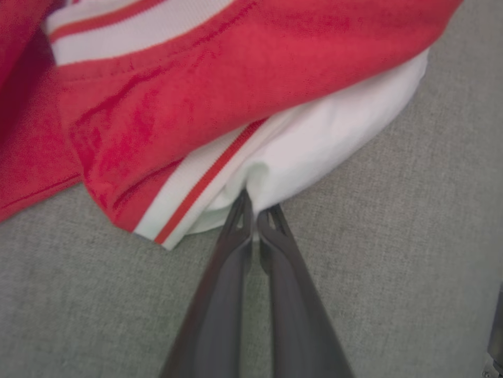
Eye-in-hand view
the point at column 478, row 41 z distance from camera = 14.5 centimetres
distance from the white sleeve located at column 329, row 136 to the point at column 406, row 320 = 9.9 centimetres
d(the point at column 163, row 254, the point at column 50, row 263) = 4.4 centimetres
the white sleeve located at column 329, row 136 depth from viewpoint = 9.5 centimetres
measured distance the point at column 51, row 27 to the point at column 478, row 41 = 21.6 centimetres
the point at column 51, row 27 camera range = 8.4 centimetres
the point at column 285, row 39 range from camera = 8.4 centimetres
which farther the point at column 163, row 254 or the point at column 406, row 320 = the point at column 406, row 320
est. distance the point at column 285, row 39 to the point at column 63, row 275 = 11.9 centimetres
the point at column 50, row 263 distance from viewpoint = 9.6 centimetres
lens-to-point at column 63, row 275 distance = 9.7 centimetres
